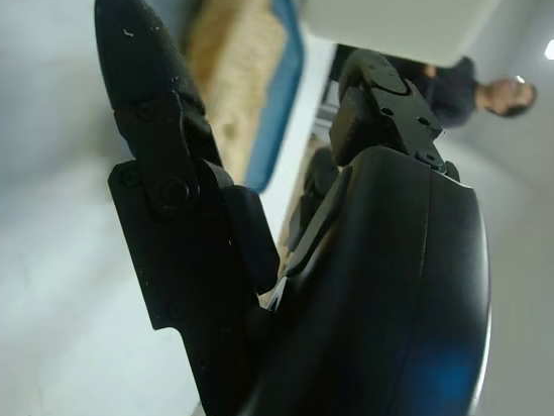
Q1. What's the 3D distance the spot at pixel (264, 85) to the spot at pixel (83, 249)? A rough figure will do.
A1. 16 centimetres.

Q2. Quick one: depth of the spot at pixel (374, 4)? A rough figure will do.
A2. 29 centimetres.

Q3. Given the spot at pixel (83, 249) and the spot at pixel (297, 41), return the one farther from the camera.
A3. The spot at pixel (297, 41).

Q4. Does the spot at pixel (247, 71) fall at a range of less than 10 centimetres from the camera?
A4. No.

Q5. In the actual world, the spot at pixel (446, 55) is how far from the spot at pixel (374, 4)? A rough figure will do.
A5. 9 centimetres.

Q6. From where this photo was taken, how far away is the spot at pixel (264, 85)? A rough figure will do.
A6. 23 centimetres.

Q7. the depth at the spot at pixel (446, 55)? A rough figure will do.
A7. 31 centimetres.

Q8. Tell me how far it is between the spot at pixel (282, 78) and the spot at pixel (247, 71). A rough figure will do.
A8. 15 centimetres.

